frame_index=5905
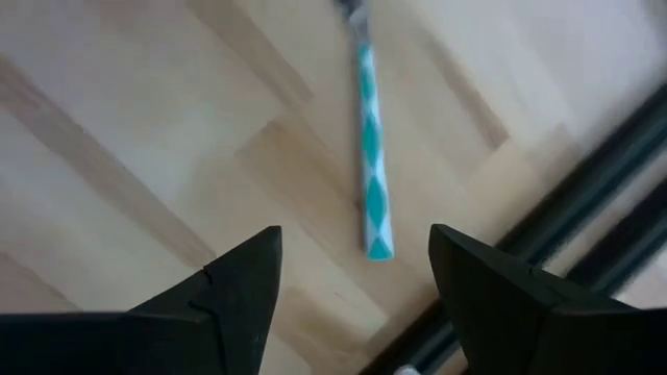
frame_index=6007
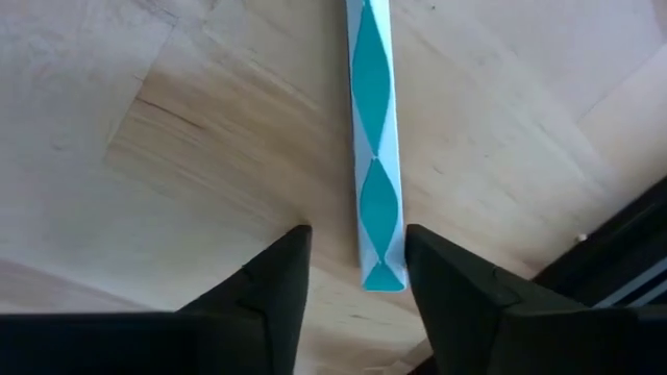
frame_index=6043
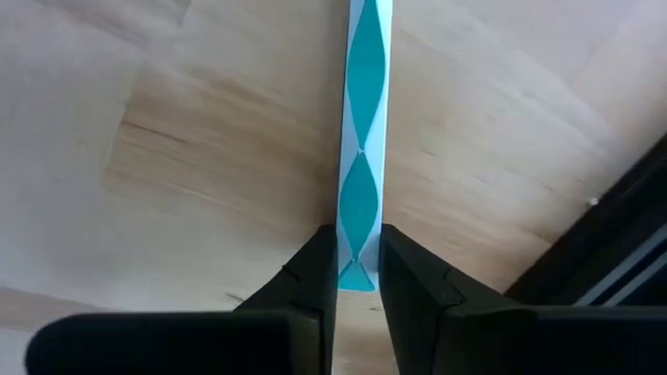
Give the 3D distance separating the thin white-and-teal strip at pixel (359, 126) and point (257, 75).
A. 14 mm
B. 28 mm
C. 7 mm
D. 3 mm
B.
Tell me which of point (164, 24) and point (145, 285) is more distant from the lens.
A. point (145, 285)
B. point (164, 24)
A.
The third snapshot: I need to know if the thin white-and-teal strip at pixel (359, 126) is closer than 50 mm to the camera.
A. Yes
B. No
B.
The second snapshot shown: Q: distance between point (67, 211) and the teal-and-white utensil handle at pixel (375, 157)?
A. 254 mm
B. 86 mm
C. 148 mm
B.
